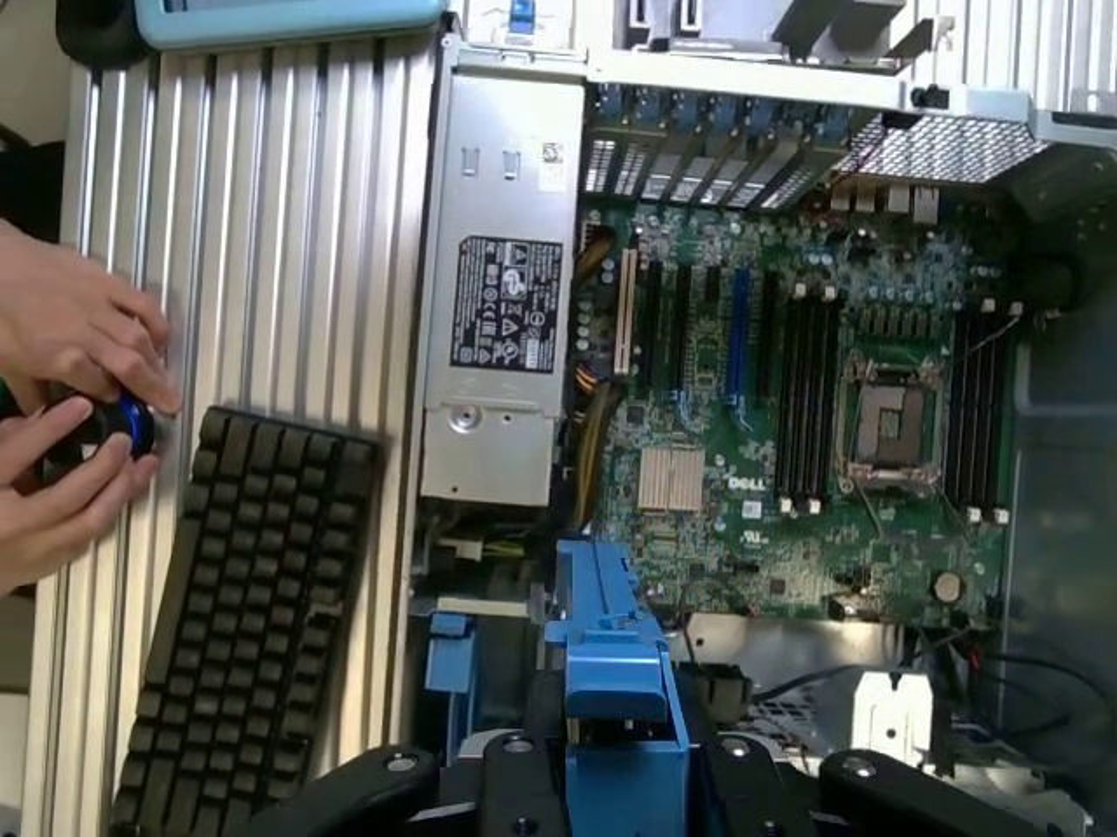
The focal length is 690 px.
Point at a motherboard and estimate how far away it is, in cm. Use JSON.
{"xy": [808, 462], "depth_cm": 48.8}
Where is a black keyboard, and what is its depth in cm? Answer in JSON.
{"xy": [269, 536], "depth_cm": 46.2}
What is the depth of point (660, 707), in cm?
10.7
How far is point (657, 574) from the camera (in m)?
0.486
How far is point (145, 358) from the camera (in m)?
0.472
